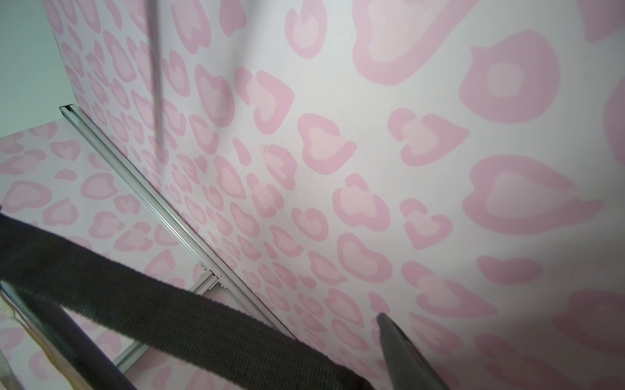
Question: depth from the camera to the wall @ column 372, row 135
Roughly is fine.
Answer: 7 inches

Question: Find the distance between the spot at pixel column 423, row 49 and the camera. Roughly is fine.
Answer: 5 inches

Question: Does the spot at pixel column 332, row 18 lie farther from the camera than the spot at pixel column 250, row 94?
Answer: No

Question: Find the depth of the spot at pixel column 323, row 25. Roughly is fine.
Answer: 6 inches

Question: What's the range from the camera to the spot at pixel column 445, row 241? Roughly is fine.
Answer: 7 inches

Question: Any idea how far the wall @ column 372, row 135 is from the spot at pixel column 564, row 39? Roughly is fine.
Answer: 4 inches

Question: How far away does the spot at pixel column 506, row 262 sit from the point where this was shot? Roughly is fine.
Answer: 6 inches

